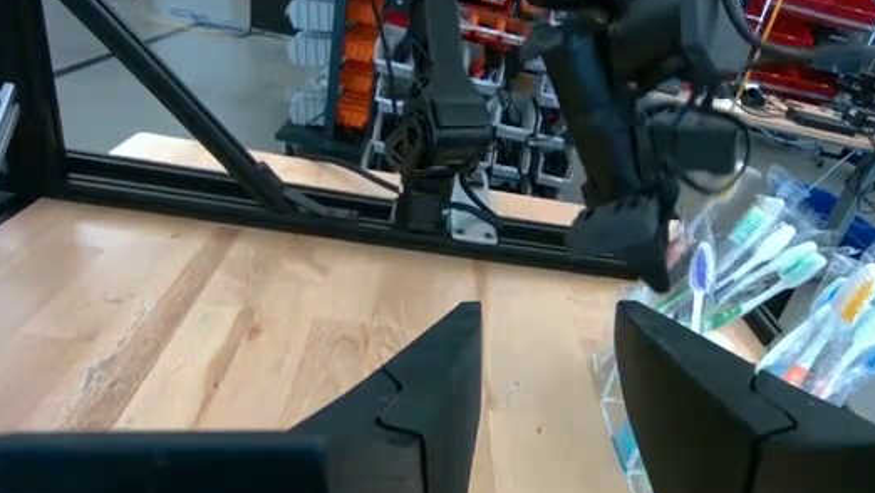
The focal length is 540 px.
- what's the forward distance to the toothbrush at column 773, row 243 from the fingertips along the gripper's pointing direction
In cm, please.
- 22.9 centimeters more.
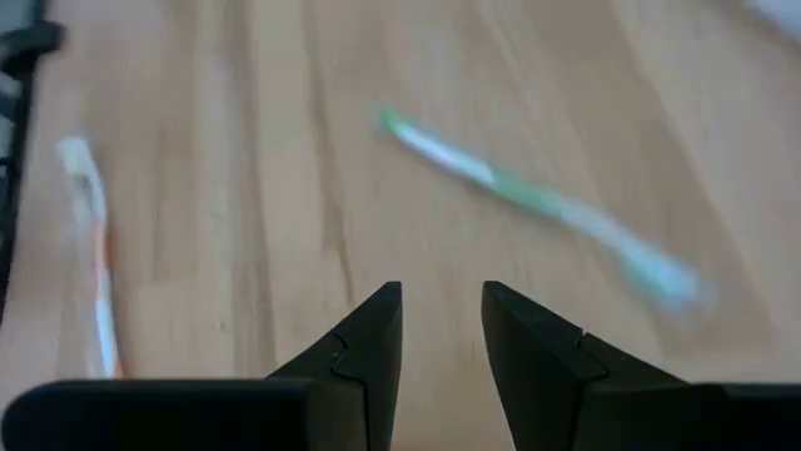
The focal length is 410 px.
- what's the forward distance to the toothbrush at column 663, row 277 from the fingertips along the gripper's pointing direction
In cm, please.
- 7.2 centimeters more.
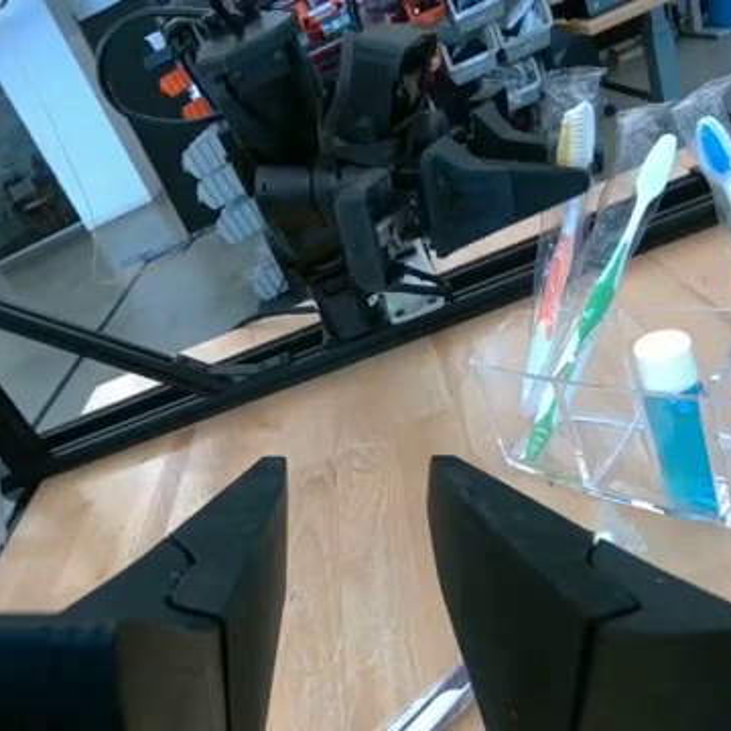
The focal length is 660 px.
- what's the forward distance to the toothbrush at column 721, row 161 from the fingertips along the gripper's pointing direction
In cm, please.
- 19.2 centimeters more.
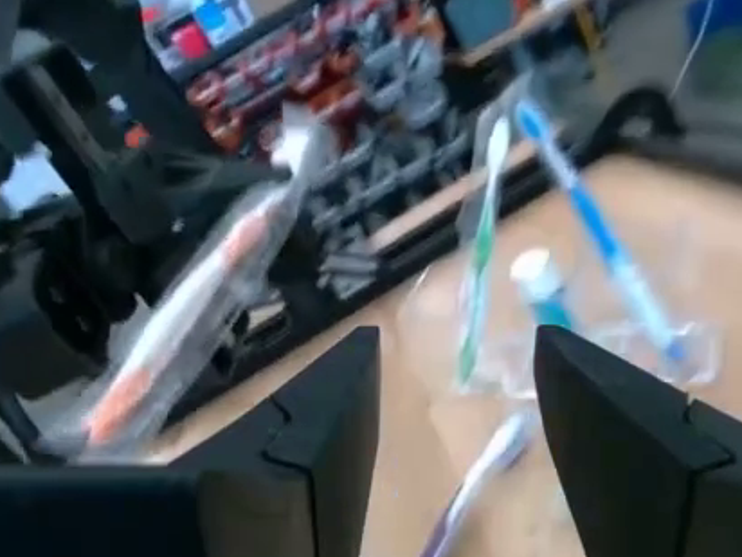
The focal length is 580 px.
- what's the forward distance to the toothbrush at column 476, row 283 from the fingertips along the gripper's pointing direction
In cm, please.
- 27.4 centimeters more.
